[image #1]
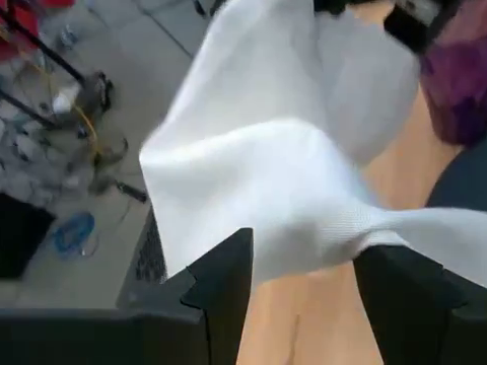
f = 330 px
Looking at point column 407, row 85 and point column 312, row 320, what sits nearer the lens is point column 407, row 85.
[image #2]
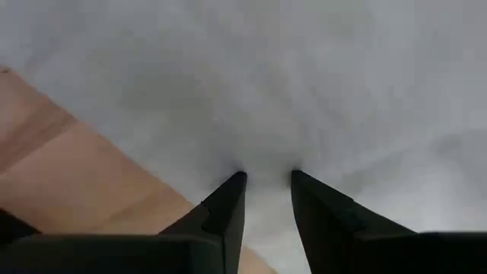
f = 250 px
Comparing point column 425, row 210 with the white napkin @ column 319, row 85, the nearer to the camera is the white napkin @ column 319, row 85.
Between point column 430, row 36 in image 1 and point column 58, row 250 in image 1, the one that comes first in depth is point column 430, row 36 in image 1.
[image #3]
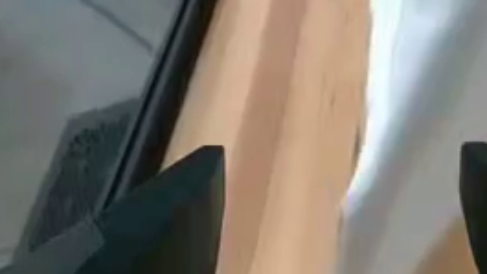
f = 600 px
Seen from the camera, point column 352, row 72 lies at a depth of 13 in.
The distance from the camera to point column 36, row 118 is 86 in.
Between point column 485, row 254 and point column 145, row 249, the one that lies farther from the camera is point column 485, row 254.
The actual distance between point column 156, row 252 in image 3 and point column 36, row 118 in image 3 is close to 88 in.
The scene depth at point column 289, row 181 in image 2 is 4 in.
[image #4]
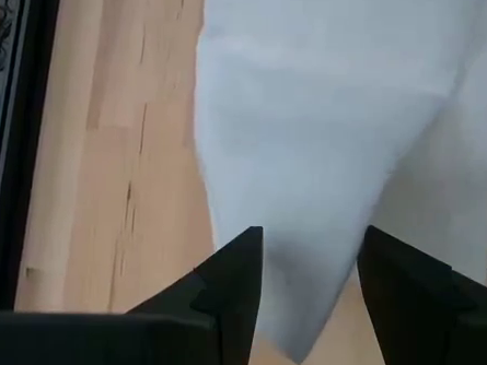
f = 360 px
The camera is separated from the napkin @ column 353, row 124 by 6 in.
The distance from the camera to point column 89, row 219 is 10 in.
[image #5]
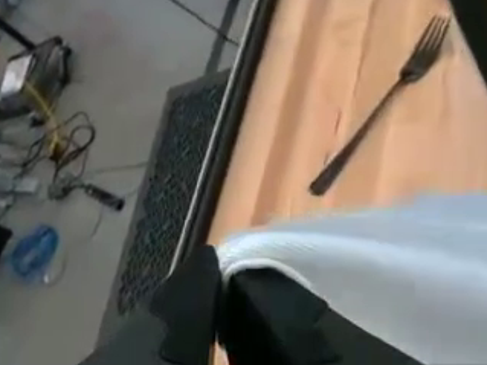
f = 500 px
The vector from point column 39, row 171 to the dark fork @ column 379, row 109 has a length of 92 in.
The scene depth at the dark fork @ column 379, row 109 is 20 in.
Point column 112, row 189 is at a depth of 82 in.
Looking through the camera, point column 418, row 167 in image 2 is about 4 in away.
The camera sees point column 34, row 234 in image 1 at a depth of 89 in.
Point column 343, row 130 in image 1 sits 8 in from the camera.
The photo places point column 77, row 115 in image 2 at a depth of 4 in.
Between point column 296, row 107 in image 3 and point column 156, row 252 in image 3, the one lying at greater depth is point column 296, row 107 in image 3.
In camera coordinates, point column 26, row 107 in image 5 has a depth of 109 in.
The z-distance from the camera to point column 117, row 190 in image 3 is 14 in.
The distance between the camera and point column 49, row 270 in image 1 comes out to 82 in.
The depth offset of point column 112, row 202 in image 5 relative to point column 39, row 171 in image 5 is -19 in.
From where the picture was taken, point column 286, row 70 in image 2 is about 3 in away.
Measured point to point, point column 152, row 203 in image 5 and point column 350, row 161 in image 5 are 22 in apart.
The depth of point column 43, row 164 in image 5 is 99 in.
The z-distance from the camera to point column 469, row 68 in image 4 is 5 in.
